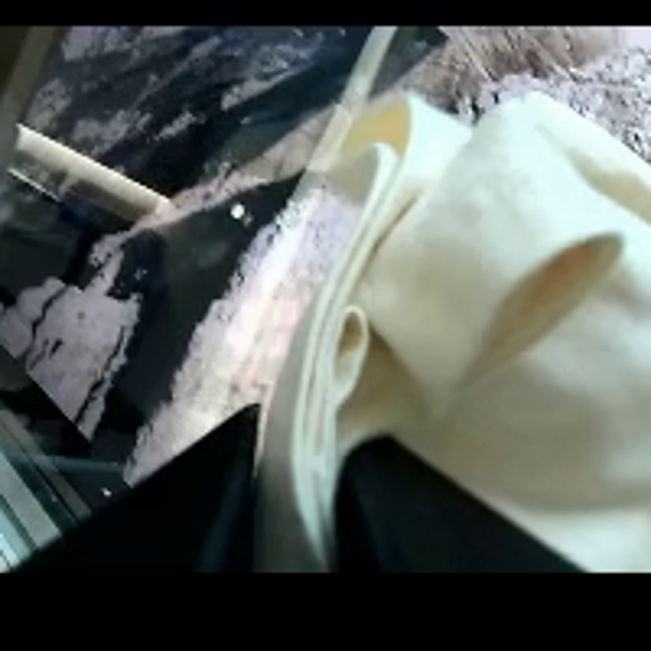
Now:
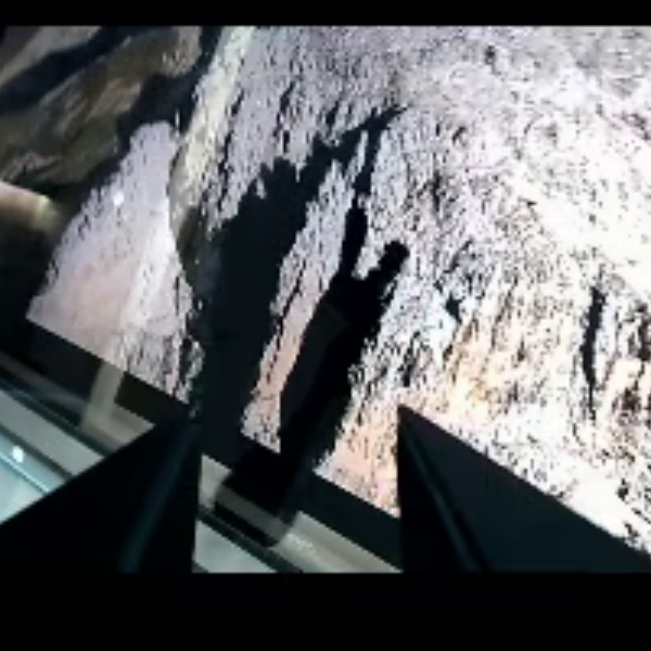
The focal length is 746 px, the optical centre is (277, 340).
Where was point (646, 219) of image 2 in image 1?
out of view
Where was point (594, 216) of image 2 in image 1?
out of view
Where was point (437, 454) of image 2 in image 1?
on the gripper
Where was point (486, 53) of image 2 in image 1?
out of view
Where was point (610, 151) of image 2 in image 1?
out of view
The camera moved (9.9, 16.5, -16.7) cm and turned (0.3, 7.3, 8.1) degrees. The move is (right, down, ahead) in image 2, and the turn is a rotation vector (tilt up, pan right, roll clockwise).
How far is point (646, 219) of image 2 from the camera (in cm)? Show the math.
In image 1: out of view, so can't triangulate
Depth by eye ≈ 36.1 cm
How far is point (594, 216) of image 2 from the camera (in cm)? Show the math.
In image 1: out of view, so can't triangulate
Depth by eye ≈ 37.4 cm
